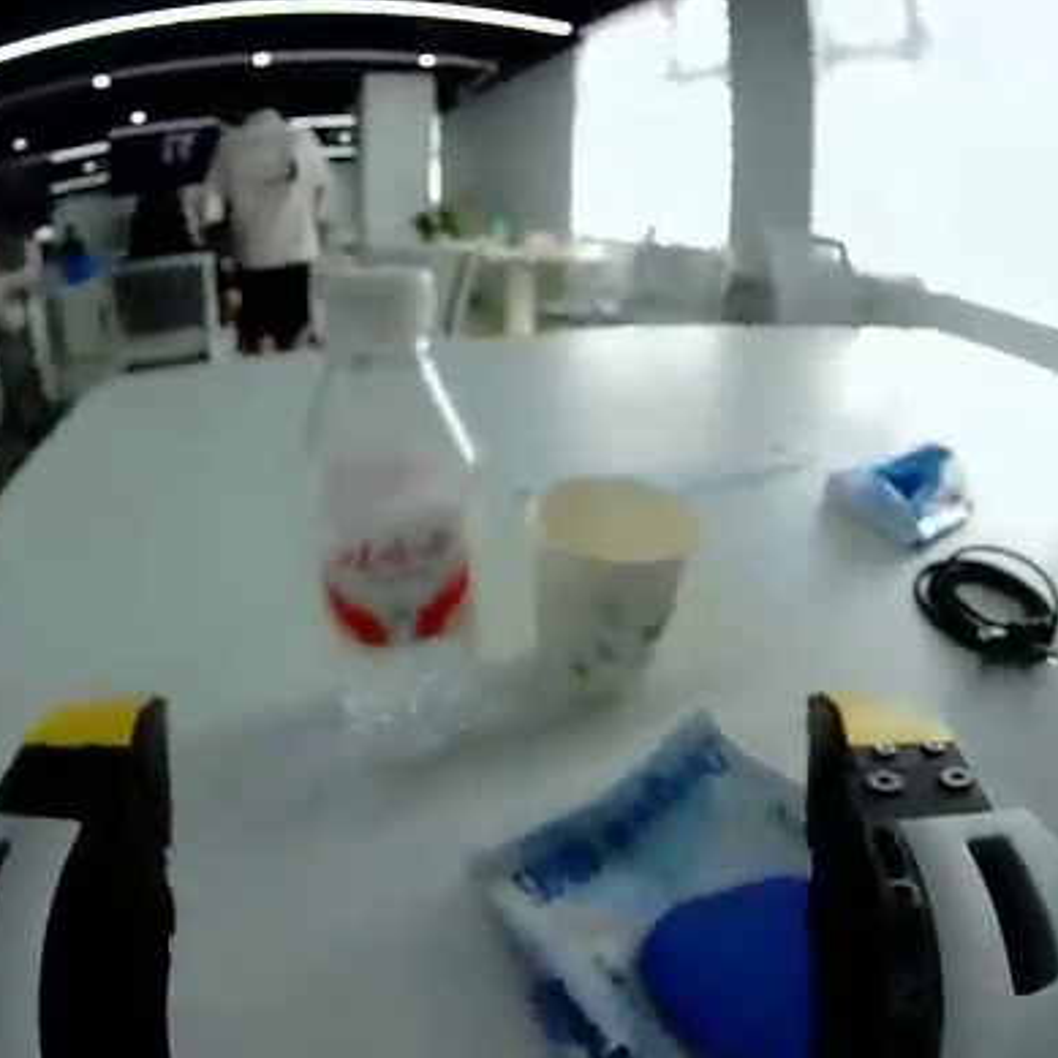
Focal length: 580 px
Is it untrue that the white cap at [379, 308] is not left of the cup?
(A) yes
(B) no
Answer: A
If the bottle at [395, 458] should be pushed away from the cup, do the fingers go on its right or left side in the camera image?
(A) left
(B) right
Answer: B
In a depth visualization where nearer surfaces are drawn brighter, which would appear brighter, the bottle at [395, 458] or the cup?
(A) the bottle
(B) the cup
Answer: A
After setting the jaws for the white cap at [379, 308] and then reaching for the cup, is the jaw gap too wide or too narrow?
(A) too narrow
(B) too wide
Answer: A
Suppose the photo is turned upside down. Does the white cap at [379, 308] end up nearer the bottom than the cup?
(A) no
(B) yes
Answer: B
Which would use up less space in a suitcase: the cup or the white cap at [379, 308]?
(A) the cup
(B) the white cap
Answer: B
